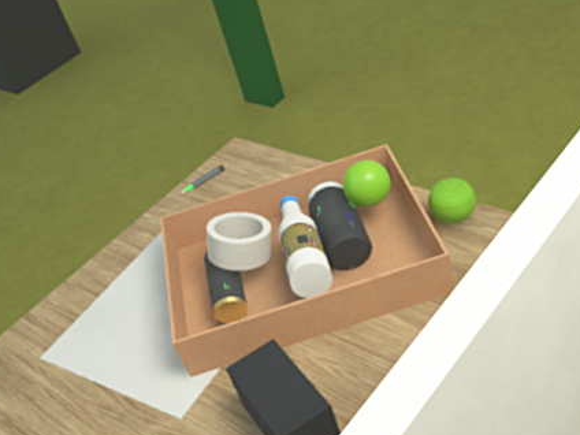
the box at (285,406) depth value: 88.8 centimeters
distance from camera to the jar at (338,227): 113.1 centimeters
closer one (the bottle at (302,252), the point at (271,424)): the point at (271,424)
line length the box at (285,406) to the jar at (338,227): 33.1 centimeters
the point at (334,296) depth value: 103.6 centimeters
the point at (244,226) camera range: 120.2 centimeters
